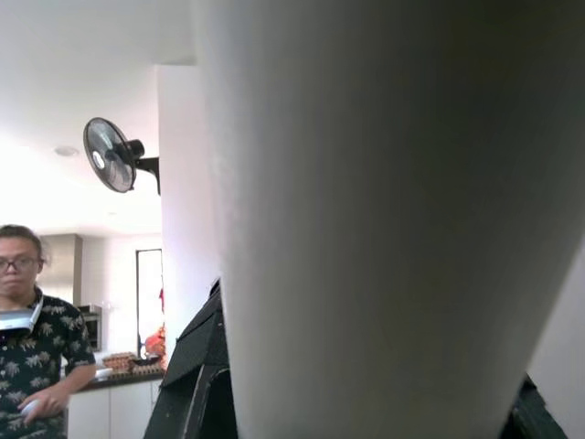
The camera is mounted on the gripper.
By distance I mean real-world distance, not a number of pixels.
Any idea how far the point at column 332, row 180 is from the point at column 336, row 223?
~0.006 m
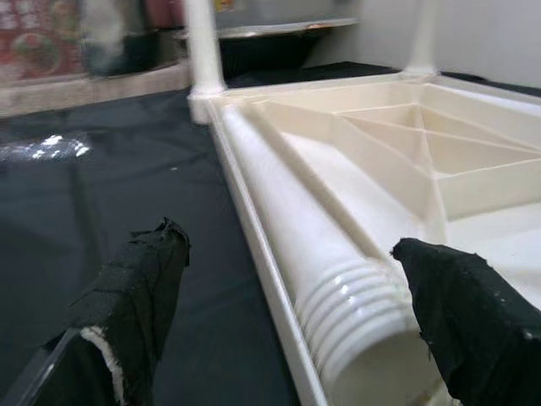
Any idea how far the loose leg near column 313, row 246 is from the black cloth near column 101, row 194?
~0.235 m
